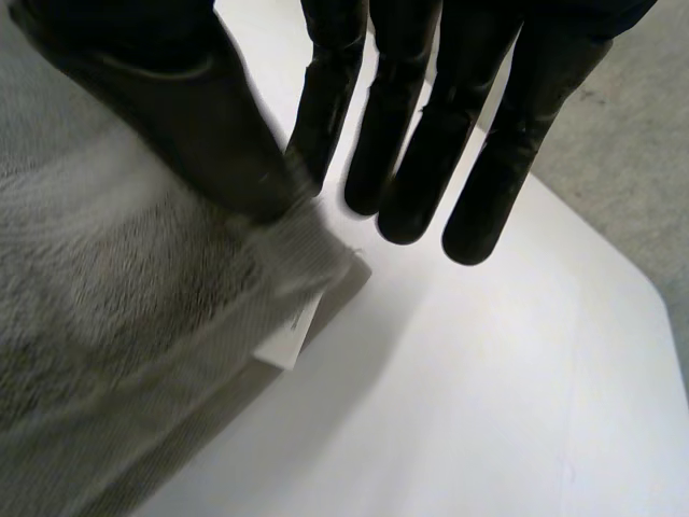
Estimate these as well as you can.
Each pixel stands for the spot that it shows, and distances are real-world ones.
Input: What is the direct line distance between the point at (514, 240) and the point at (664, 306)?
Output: ~276 mm
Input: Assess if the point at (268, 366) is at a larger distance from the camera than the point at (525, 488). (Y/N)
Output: N
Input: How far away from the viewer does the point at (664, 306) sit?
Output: The point at (664, 306) sits about 500 mm away.
